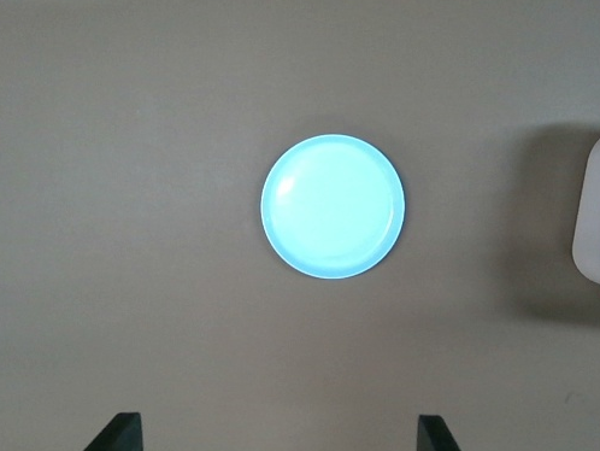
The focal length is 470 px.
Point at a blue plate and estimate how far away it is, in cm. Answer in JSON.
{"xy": [333, 193], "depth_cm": 61.0}
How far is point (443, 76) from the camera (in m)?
0.592
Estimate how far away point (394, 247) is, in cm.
62.3
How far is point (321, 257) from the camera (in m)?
0.623
